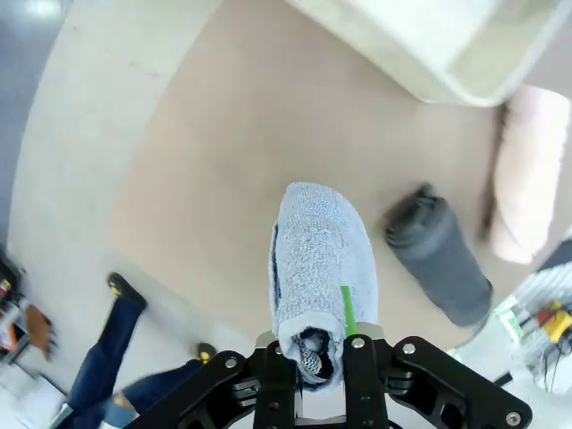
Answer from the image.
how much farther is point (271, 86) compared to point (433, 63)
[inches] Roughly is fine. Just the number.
6

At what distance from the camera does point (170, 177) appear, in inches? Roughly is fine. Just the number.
16

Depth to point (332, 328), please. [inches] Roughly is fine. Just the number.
4

